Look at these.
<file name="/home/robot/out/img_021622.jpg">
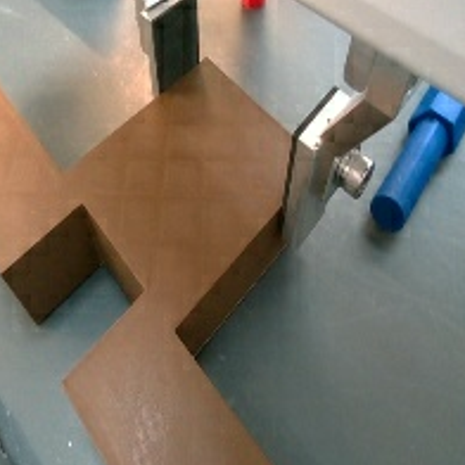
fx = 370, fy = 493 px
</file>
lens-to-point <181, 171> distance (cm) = 13.7
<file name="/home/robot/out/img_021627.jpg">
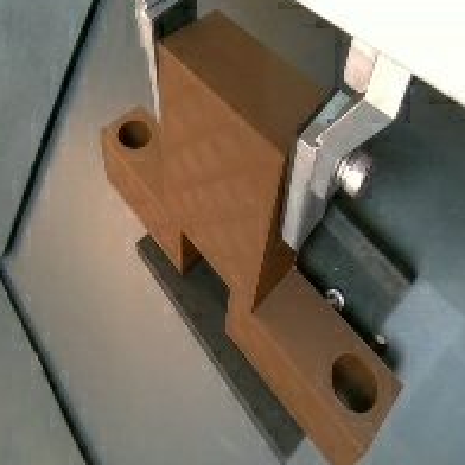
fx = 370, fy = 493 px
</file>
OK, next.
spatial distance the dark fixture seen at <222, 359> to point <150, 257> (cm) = 6.1
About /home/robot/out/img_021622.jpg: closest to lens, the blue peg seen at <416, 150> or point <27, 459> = point <27, 459>
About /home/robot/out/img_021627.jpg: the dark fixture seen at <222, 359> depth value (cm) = 19.0
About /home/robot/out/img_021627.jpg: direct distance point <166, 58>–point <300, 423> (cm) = 13.0
